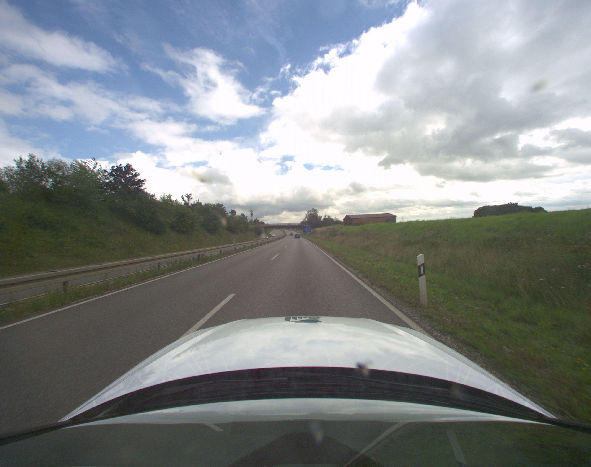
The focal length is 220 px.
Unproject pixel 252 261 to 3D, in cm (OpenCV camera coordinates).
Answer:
(-275, 167, 1292)

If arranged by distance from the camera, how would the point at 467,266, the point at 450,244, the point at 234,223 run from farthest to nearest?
the point at 234,223, the point at 450,244, the point at 467,266

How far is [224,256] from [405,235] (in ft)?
45.1

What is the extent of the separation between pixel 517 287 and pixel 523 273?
0.46 meters

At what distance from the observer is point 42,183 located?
76.1 ft

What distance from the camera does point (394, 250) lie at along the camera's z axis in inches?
590

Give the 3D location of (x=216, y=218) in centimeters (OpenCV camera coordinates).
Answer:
(-2252, -368, 5985)

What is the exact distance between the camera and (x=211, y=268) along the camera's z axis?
1029 centimetres

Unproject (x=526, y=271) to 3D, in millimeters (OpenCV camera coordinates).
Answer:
(6174, 1050, 6015)

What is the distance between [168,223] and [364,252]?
3185cm

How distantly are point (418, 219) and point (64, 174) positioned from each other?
3681 centimetres

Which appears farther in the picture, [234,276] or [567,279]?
[234,276]

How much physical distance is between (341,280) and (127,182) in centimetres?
3924

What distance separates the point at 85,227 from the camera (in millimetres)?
24394

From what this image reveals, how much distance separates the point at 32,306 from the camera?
527 cm

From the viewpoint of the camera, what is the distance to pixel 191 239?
43.5 m

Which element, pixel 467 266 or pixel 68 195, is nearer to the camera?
pixel 467 266

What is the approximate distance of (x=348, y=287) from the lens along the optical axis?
621 centimetres

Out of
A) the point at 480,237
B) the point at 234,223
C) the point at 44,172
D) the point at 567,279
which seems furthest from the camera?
the point at 234,223

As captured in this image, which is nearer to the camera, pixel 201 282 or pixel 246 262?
pixel 201 282

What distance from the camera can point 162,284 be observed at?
7.06 metres

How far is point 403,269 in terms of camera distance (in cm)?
982

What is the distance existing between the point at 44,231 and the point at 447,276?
31077 millimetres
